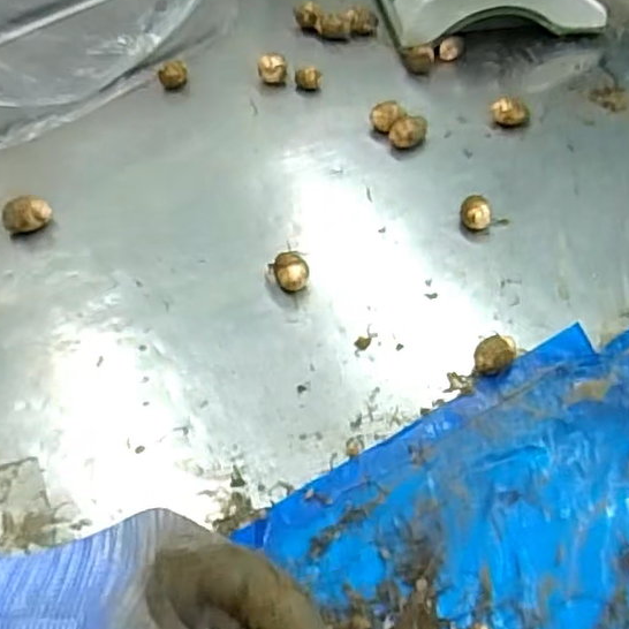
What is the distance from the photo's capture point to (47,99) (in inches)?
34.65

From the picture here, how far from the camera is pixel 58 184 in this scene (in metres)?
0.894

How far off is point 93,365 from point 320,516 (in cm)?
26.0

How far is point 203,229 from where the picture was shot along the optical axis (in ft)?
2.712

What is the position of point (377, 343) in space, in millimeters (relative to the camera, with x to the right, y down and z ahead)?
(61, 27, 729)

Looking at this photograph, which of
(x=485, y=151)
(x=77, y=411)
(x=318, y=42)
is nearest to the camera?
(x=77, y=411)

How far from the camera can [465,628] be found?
0.572 metres

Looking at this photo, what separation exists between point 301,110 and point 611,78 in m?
0.410

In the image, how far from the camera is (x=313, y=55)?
3.328 ft

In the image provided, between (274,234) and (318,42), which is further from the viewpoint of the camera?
(318,42)

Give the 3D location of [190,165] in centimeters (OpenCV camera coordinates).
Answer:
(-14.9, -18.1, 90.6)

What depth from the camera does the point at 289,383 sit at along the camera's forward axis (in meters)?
0.706

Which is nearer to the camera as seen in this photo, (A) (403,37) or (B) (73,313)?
(B) (73,313)

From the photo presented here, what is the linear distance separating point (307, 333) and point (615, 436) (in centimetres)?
29.4

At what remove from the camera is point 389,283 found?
773 millimetres

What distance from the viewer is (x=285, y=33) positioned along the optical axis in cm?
103.2

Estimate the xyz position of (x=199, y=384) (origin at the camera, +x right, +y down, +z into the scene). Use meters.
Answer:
(-0.105, 0.063, 0.708)

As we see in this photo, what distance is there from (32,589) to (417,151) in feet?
2.272

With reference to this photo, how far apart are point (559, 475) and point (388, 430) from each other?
5.83 inches

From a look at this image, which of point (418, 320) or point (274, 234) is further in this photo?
point (274, 234)

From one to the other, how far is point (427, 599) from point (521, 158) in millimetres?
519

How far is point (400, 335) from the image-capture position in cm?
73.1

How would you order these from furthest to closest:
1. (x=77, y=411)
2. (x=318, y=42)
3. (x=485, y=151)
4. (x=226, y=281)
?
(x=318, y=42)
(x=485, y=151)
(x=226, y=281)
(x=77, y=411)
